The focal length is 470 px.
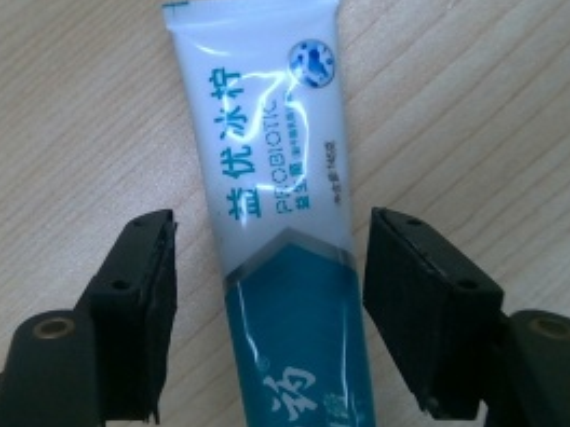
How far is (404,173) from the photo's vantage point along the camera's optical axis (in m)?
0.13

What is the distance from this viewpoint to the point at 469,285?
75 millimetres

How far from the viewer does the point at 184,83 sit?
0.12 metres

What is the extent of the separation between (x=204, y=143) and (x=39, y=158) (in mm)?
55

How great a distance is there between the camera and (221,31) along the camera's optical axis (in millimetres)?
118

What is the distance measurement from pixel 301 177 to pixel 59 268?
0.258 feet

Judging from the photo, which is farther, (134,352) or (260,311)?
(260,311)

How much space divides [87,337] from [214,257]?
0.234 feet

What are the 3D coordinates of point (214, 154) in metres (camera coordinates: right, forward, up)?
(-0.018, 0.116, 0.015)

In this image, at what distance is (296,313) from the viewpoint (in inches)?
4.54

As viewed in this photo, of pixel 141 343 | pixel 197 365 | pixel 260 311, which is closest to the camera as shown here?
pixel 141 343

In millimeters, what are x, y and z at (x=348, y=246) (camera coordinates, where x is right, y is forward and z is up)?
(15, 120, -8)

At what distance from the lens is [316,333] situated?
4.54 inches

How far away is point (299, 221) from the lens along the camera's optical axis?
11.6 cm

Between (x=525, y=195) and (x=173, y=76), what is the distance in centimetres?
10.1

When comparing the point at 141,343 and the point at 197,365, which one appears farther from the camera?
the point at 197,365

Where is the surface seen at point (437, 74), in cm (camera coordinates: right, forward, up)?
(4.0, 13.1, 3.7)

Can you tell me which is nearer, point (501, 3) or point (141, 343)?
point (141, 343)

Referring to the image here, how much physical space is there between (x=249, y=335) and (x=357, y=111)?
0.219 ft

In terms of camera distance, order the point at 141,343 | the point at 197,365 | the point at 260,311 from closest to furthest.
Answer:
1. the point at 141,343
2. the point at 260,311
3. the point at 197,365

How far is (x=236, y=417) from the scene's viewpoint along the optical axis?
0.14 meters

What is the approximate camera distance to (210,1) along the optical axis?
120 millimetres
